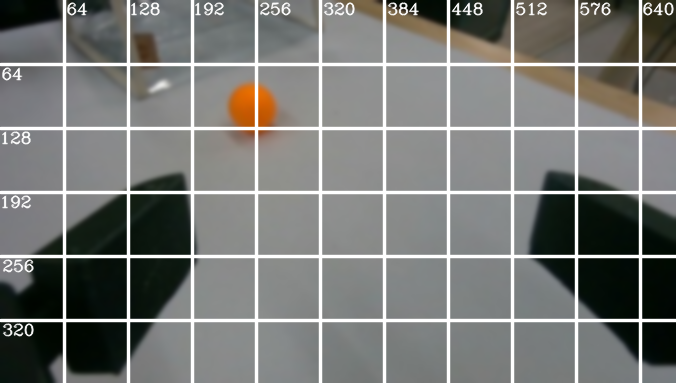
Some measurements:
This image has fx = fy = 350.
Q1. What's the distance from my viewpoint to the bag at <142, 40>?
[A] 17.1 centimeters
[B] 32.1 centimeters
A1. B

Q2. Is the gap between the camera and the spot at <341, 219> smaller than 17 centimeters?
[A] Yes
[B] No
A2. B

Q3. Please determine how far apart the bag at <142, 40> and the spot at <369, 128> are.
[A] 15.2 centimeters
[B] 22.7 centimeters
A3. B

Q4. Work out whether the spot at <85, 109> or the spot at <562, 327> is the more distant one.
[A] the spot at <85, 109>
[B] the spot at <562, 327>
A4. A

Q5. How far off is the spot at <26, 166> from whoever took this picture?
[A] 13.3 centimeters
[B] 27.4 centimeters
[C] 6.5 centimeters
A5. B

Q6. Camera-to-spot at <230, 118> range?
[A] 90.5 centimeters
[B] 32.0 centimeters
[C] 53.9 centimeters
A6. B

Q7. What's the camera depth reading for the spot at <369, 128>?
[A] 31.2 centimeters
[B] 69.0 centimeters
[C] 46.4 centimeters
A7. A

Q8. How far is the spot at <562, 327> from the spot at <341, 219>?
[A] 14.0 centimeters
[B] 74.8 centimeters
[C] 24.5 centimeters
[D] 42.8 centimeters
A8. A

